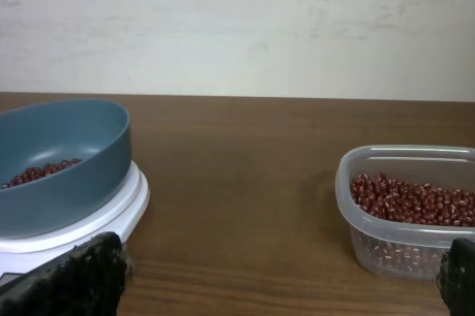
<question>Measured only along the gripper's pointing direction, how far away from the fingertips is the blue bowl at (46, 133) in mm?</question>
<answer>261</answer>
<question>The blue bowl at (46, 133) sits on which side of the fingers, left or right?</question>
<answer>left</answer>
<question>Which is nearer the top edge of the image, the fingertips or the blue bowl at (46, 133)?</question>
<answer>the blue bowl at (46, 133)</answer>
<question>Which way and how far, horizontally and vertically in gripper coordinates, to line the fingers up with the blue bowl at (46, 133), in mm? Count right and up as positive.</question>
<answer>(-270, -87)</answer>
